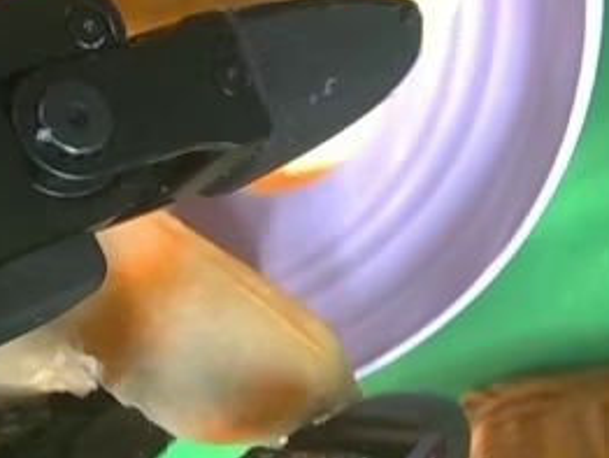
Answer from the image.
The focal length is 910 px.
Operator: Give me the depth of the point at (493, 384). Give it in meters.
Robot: Roughly 0.255 meters from the viewpoint.
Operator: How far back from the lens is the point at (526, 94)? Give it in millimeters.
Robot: 174 millimeters or so.
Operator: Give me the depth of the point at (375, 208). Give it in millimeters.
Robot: It's roughly 195 millimeters from the lens.
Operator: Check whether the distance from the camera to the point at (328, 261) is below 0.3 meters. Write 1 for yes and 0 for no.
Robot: 1
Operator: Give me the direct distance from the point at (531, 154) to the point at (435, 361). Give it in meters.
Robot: It's about 0.085 meters.
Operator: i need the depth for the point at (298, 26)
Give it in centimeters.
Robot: It's about 10.4 centimeters away.
